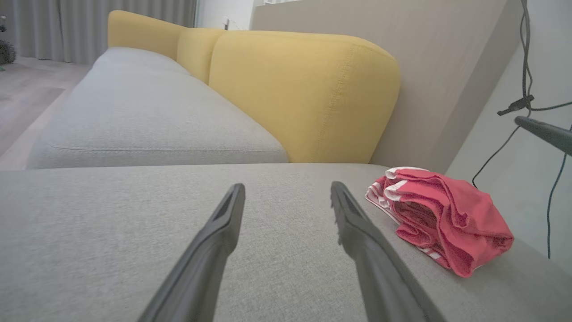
1. please estimate depth for the garment at <442, 220>
25.6 cm.
2. What is the depth value of the surface at <390, 107>?
70.4 cm.
3. nearer the camera? the surface at <308, 123> or the surface at <101, 238>
The surface at <101, 238>.
4. Now find how far the yellow backrest at <304, 89> is from the garment at <442, 220>.
52.0 cm.
